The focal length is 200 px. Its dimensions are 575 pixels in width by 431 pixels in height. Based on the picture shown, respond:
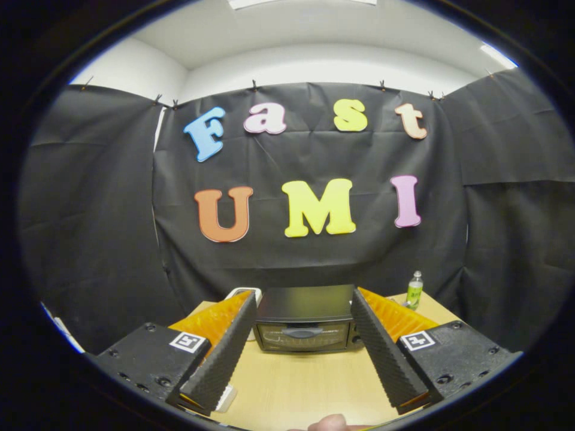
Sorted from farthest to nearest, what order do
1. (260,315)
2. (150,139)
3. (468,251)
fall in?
(150,139) > (468,251) > (260,315)

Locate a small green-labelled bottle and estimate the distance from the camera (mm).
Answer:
(414, 290), 572 mm

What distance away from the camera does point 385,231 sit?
893mm

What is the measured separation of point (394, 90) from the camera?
0.959 m

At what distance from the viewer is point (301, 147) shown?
38.71 inches

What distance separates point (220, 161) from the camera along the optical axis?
1006 millimetres

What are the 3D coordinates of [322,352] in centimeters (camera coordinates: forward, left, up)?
(43.9, -9.3, -46.5)

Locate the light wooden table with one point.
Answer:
(299, 383)

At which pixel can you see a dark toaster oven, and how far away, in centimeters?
(304, 322), 42.3 centimeters

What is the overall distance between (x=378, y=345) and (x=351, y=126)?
116.8 cm

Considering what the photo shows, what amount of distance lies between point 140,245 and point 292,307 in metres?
0.877

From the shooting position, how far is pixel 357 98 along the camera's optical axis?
981 mm

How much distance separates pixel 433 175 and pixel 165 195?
1.552m

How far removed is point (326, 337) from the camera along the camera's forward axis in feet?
1.383

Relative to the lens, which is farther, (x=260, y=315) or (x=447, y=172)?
(x=447, y=172)

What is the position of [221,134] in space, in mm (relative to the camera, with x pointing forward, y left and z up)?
(1019, 392, 541)

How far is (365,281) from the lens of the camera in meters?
0.891

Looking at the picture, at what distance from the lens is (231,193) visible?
3.226ft

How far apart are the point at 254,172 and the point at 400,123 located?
948mm
